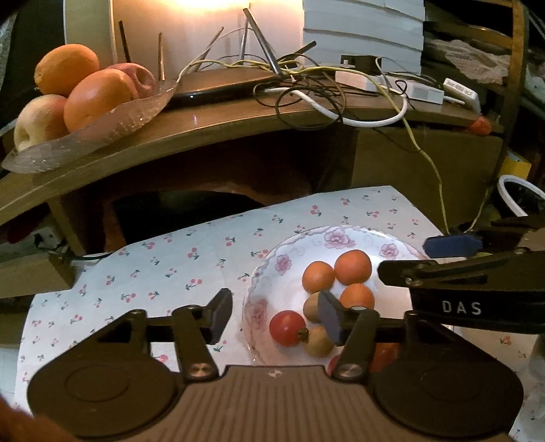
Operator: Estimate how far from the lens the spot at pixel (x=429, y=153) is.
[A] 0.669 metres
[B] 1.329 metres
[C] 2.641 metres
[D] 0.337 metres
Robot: D
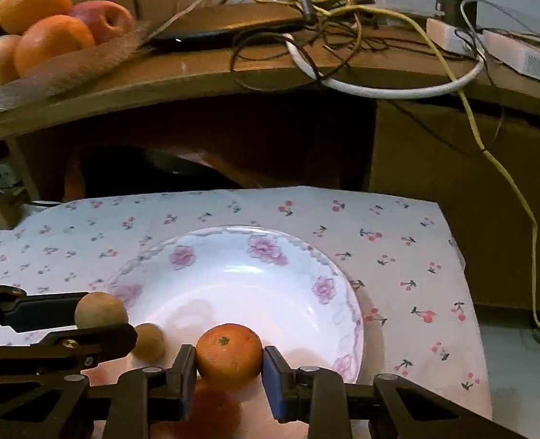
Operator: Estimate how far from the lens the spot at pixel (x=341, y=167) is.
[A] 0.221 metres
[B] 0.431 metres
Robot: B
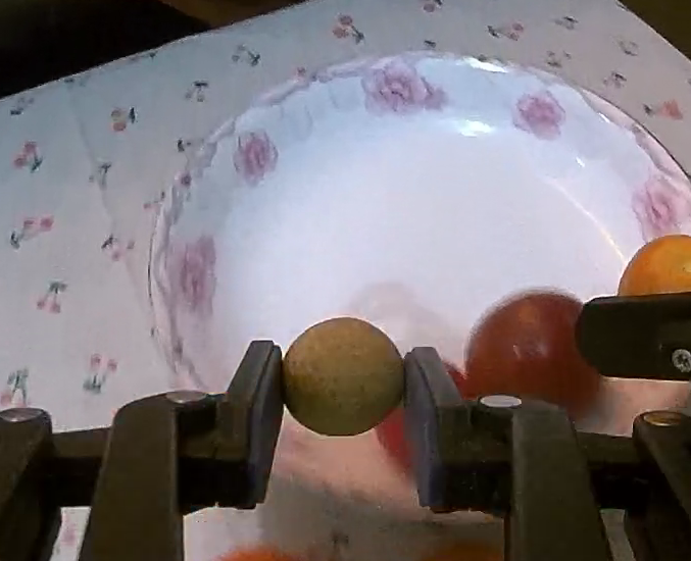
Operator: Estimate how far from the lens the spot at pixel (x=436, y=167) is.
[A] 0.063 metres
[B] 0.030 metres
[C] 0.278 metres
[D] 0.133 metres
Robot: C
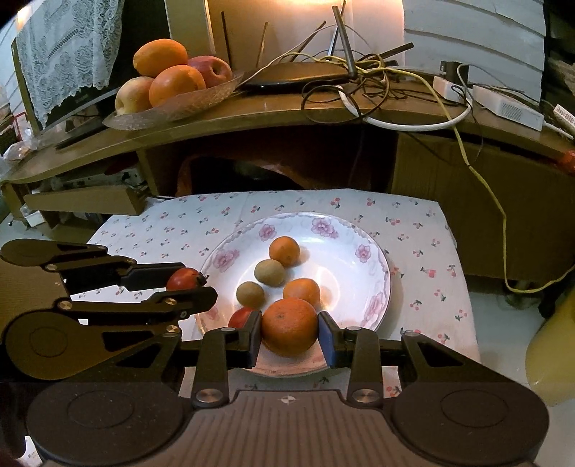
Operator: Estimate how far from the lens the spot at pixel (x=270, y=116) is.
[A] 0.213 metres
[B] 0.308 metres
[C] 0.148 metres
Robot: B
